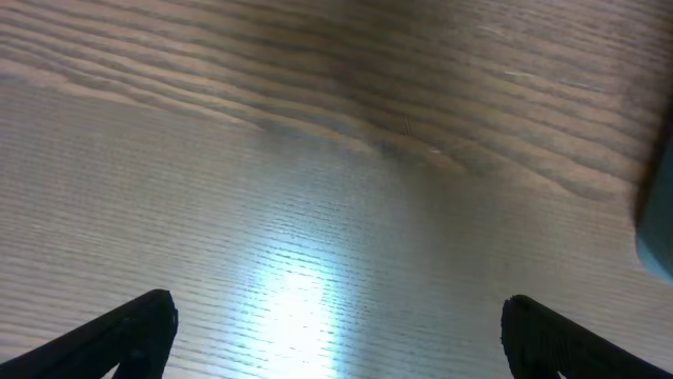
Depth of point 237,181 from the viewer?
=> The depth is 22.5 cm.
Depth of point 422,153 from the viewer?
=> The depth is 22.7 cm.
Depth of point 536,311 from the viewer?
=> The depth is 7.9 cm.
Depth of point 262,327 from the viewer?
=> The depth is 23.8 cm.
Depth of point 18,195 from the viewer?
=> The depth is 22.2 cm.
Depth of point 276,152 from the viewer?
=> The depth is 22.4 cm.
